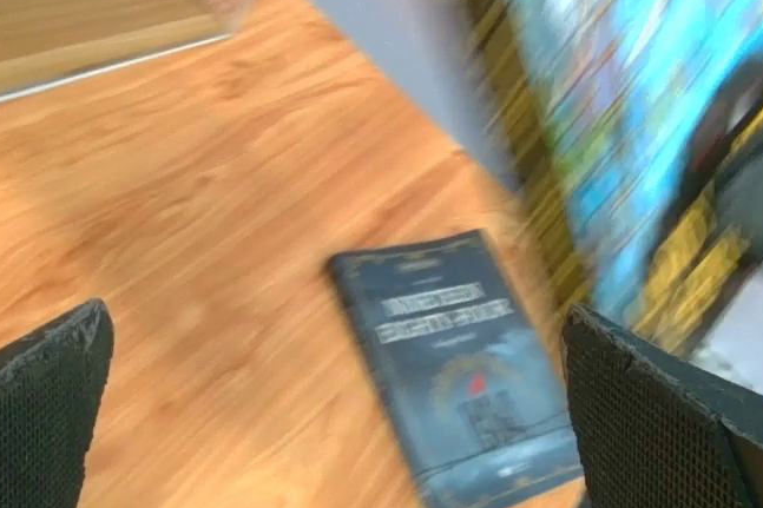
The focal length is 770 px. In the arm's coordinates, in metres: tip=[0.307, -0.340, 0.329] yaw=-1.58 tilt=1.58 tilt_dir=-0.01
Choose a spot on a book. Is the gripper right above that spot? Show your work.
Book: pixel (451, 344)
Spot straight below the gripper: below the picture
Gap right in the picture ≈ 0.238 m
Gap up in the picture ≈ 0.221 m
Picture right, in the arm's axes = (cos(yaw), sin(yaw)) = (cos(-1.58), sin(-1.58)) = (-0.009, -1.000)
Picture up, in the arm's axes = (-sin(yaw), cos(yaw)) = (1.000, -0.009)
Move = gap right * picture right + gap up * picture up = 0.238 * (-0.009, -1.000) + 0.221 * (1.000, -0.009) = (0.219, -0.240) m
New position = tip + move = (0.307, -0.340) + (0.219, -0.240) = (0.526, -0.580) m
Distance to move = sqrt(0.219^2 + (-0.240)^2) = 0.325 m
Lined up (within 0.02 m)? 0.325 >= 0.02, so no
